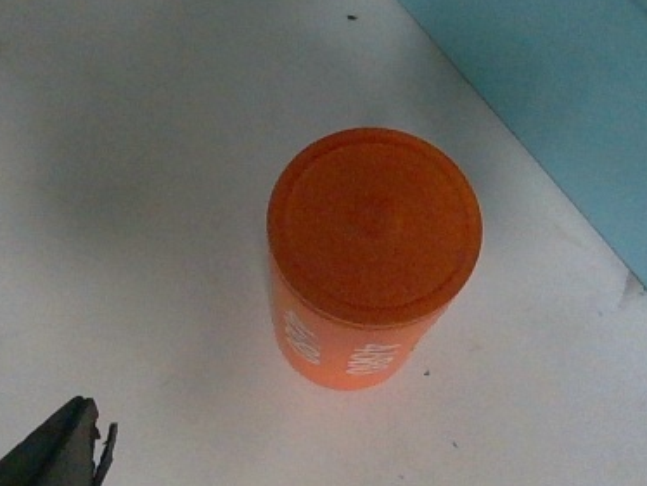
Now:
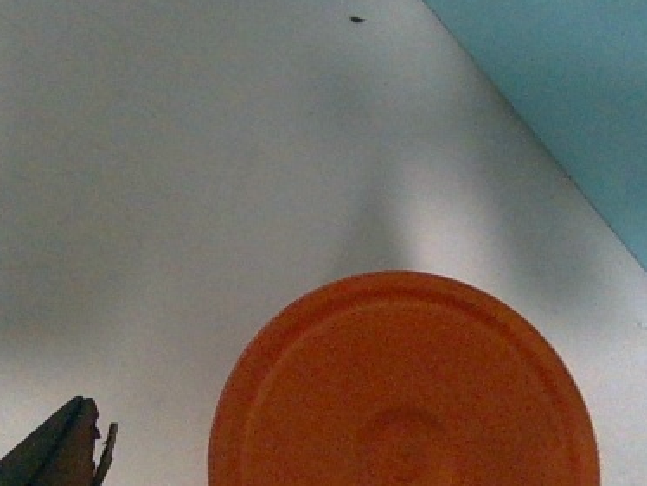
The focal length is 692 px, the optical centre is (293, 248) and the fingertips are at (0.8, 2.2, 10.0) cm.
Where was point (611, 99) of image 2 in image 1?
[519, 58]
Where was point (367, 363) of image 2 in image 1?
[354, 172]
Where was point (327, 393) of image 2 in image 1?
[332, 187]
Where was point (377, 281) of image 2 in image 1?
[362, 132]
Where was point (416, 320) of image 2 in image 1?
[385, 152]
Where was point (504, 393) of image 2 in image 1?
[431, 190]
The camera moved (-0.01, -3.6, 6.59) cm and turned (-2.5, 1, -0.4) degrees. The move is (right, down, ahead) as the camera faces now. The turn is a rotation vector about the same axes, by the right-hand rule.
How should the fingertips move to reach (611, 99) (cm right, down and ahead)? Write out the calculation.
In image 1: (519, 58)
Lens distortion: small
Corrected for the turn = (519, 58) rotated by (2.5, -1, 0.4) degrees = (510, 28)
Shift in x = 510 - 611 = -101 px
Pixels from centre = 510 - 293 = 217 px
Depth = (focal length · move right - pixels from centre · move ahead) / shift = (692 · (-0.01) - 217 · 6.59) / (-101) = (-6.92 - 1430.03) / (-101) = -1436.95 / (-101) = 14.2 cm
Right of the camera = (x - centre x) · depth / focal length = (611 - 293) · 14.2 / 692 = 6.5 cm
Down from the camera = (y - centre y) · depth / focal length = (99 - 248) · 14.2 / 692 = -3.1 cm
Offset = (right, down, depth) - fingertips = (6.5, -3.1, 14.2) - (0.8, 2.2, 10.0) = (5.7, -5.3, 4.2) cm
Would the fingertips close on that exact spot? no
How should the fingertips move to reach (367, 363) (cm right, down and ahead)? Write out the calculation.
In image 1: (354, 172)
Lens distortion: small
Corrected for the turn = (354, 172) rotated by (2.5, -1, 0.4) degrees = (343, 142)
Shift in y = 142 - 363 = -221 px
Pixels from centre = 142 - 248 = -106 px
Depth = (focal length · move down - pixels from centre · move ahead) / shift = (692 · (-3.6) - (-106) · 6.59) / (-221) = (-2491.2 - (-698.54)) / (-221) = -1792.66 / (-221) = 8.1 cm
Right of the camera = (x - centre x) · depth / focal length = (367 - 293) · 8.1 / 692 = 0.9 cm
Down from the camera = (y - centre y) · depth / focal length = (363 - 248) · 8.1 / 692 = 1.3 cm
Offset = (right, down, depth) - fingertips = (0.9, 1.3, 8.1) - (0.8, 2.2, 10.0) = (0.1, -0.9, -1.9) cm
Would the fingertips close on that exact spot? maybe
